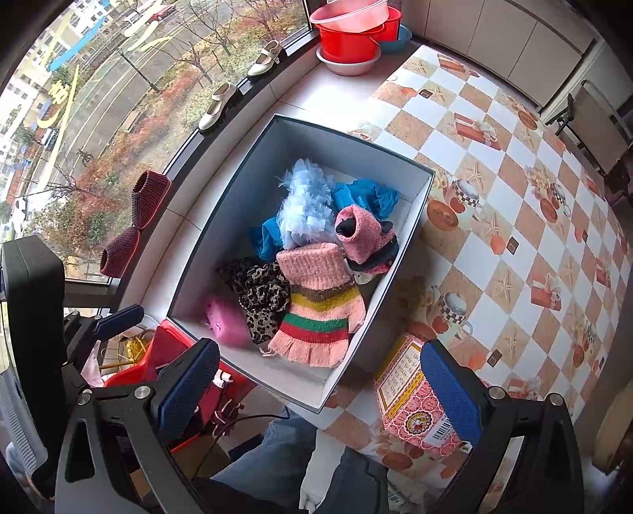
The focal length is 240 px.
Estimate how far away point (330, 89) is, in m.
0.957
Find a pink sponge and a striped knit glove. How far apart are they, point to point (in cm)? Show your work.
Pink sponge: at (225, 314), depth ≈ 27.7 cm
Striped knit glove: at (326, 309), depth ≈ 27.3 cm
Gap across the image ≈ 12.2 cm
Depth gap = 27.7 - 27.3 = 0.4 cm
Straight-line distance = √(gap across the image² + depth gap²) = √(12.2² + 0.4²) = 12.2 cm
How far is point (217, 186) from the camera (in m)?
0.966
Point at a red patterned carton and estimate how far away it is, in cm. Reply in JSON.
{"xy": [412, 411], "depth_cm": 15.5}
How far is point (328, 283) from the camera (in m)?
0.259
